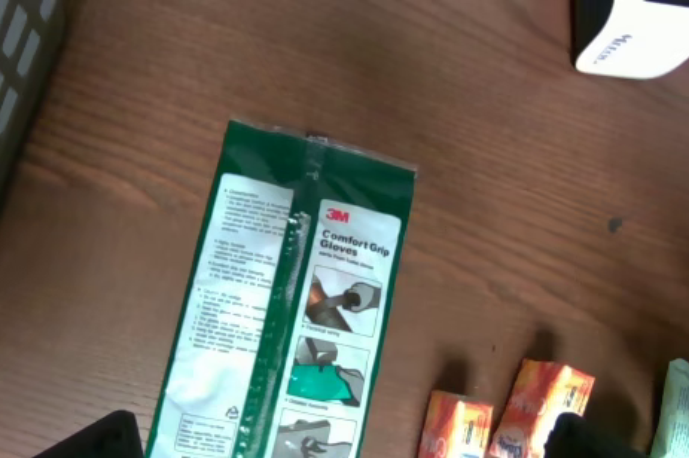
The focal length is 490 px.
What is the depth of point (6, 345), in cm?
30.0
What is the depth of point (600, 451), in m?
0.077
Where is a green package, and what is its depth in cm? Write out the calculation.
Pixel: (258, 426)
Edge pixels: (179, 325), (378, 365)
Apparent size = √((378 - 179)² + (365 - 325)²) = 203 px
Actual size ≈ 13.4 cm
Depth = focal length · actual size / apparent size = 490 · 13.4 / 203 = 32.3 cm
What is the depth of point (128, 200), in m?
0.321
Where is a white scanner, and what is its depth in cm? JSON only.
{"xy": [639, 36], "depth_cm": 35.4}
